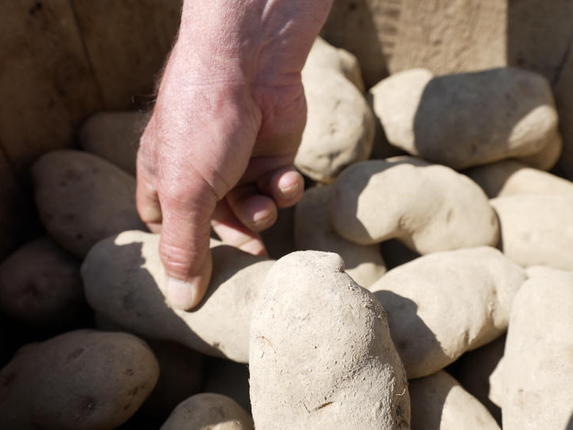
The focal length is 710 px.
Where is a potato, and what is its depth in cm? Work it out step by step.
Location: (146, 306)
Opposite edges: (82, 271), (251, 314)
Apparent span = sqrt((251 - 82)^2 + (314 - 271)^2) = 174 px
Actual span ≈ 9.0 cm
Depth = focal length * actual span / apparent span = 710 * 9.0 / 174 = 36.7 cm
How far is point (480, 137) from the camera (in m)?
0.463
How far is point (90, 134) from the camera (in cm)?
48.4
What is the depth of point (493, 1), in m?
0.489
